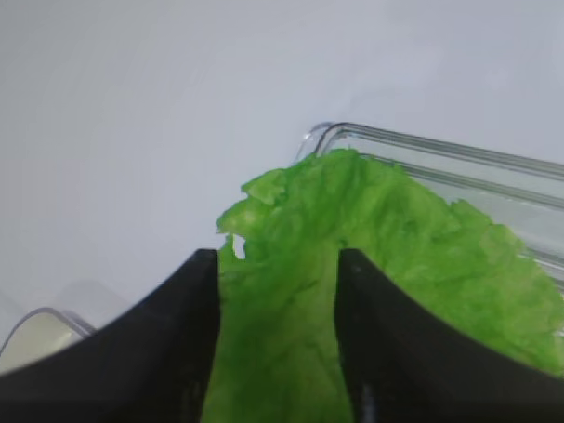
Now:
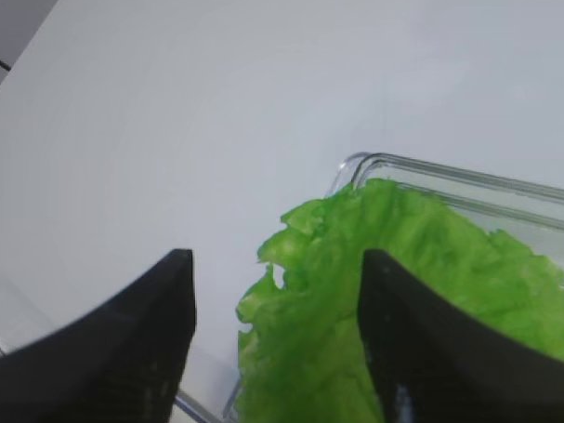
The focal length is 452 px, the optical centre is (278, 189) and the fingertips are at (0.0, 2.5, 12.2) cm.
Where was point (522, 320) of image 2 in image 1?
[480, 287]
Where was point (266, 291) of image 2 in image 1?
[225, 262]
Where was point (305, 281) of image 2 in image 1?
[265, 251]
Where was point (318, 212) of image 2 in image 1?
[280, 181]
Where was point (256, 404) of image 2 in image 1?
[214, 378]
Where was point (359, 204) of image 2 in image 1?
[320, 174]
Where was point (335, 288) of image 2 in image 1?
[296, 258]
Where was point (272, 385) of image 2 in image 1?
[230, 358]
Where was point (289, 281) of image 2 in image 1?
[249, 251]
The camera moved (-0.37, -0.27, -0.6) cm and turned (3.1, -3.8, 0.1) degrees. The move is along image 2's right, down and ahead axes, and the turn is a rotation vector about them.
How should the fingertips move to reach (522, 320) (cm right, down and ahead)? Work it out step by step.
Match in image 1: (480, 287)
Lens distortion: small
Without the rotation = (480, 287) rotated by (-3.1, 3.8, -0.1) degrees = (520, 316)
Shift in y = 316 - 320 = -4 px, too small to triangulate
Depth by eye: about 16.0 cm
Right of the camera = (x - centre x) * depth / focal length = (522 - 278) * 16.0 / 452 = 8.6 cm
Down from the camera = (y - centre y) * depth / focal length = (320 - 189) * 16.0 / 452 = 4.6 cm
From the fingertips = (right, down, depth) - fingertips = (8.6, 4.6, 16.0) - (0.0, 2.5, 12.2) = (8.6, 2.1, 3.8) cm
Would closing now pinch that exact spot? no
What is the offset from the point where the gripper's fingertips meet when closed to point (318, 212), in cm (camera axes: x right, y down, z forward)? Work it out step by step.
Match in image 1: (280, 181)
Lens distortion: small
Without the rotation = (280, 181) rotated by (-3.1, 3.8, -0.1) degrees = (310, 205)
Shift in x = 310 - 318 = -8 px, too small to triangulate
Depth by eye: about 15.4 cm
Right of the camera = (x - centre x) * depth / focal length = (318 - 278) * 15.4 / 452 = 1.4 cm
Down from the camera = (y - centre y) * depth / focal length = (212 - 189) * 15.4 / 452 = 0.8 cm
From the fingertips = (right, down, depth) - fingertips = (1.4, 0.8, 15.4) - (0.0, 2.5, 12.2) = (1.4, -1.7, 3.2) cm
Would closing now pinch that exact spot? no
